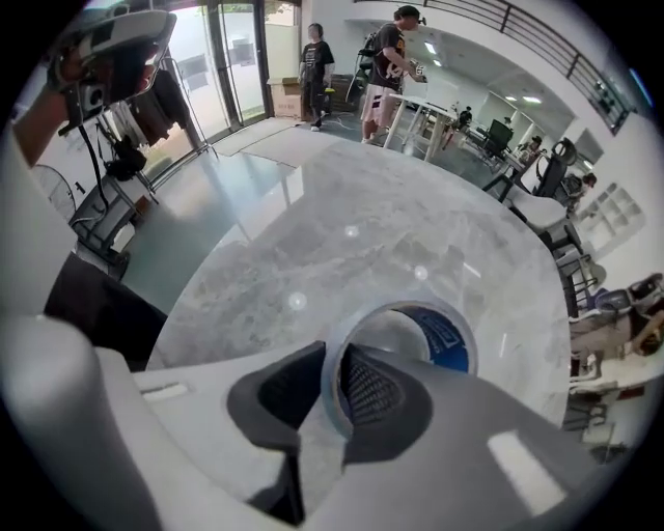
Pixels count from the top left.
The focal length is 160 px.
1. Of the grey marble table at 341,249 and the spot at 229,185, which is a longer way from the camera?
spot at 229,185
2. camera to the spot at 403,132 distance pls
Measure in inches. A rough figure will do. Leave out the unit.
46
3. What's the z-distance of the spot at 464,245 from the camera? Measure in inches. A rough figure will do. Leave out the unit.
8
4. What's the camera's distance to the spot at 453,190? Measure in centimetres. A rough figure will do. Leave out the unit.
26
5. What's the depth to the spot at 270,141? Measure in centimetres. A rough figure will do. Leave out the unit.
192
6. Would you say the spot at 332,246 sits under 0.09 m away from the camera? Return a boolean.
False
